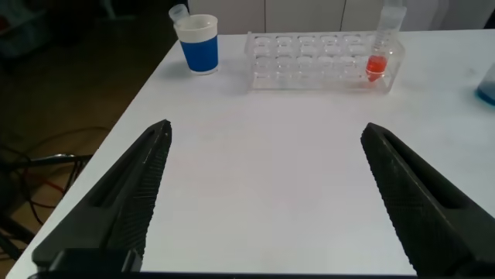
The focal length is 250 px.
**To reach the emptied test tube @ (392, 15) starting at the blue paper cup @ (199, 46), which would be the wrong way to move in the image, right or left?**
Left

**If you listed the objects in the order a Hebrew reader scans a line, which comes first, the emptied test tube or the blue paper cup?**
The emptied test tube

